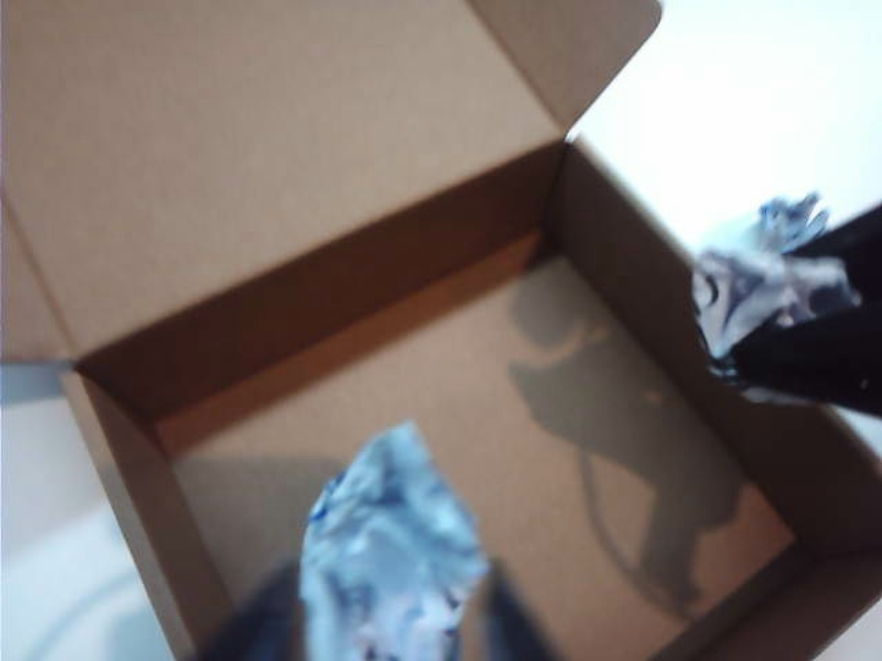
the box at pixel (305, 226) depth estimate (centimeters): 22.3
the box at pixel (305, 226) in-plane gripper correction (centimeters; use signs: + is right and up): [-4.5, 0.4]
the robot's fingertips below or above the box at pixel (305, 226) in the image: below
